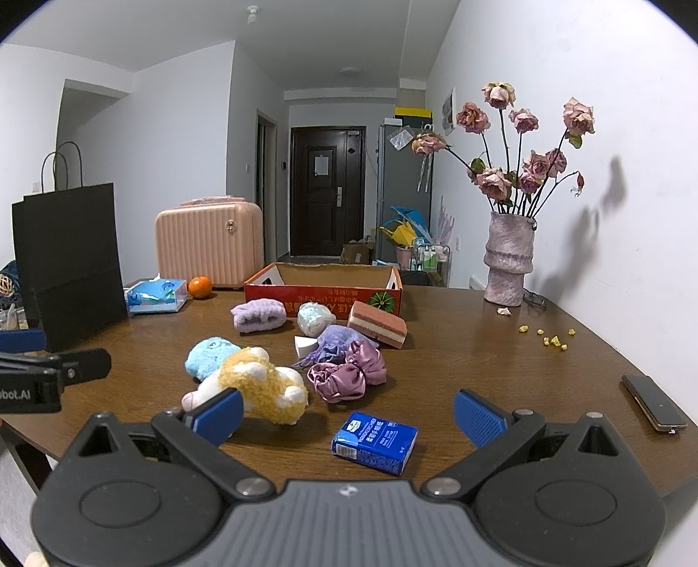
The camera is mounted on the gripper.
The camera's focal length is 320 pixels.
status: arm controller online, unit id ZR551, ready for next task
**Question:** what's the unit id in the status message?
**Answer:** ZR551

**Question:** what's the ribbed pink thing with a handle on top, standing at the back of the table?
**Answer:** a small suitcase

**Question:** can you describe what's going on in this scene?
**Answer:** a robot's gripper is facing a brown wooden table in a white-walled room. the table holds a mix of things, including a plush toy, some bunched-up fabric items, an open red box, a black paper bag and a vase of dried-looking flowers. a hallway behind it leads to a closed door.

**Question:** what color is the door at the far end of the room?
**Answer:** the door is dark brown.

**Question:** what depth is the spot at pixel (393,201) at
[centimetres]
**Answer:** 316cm

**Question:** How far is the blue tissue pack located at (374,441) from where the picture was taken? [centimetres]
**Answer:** 30cm

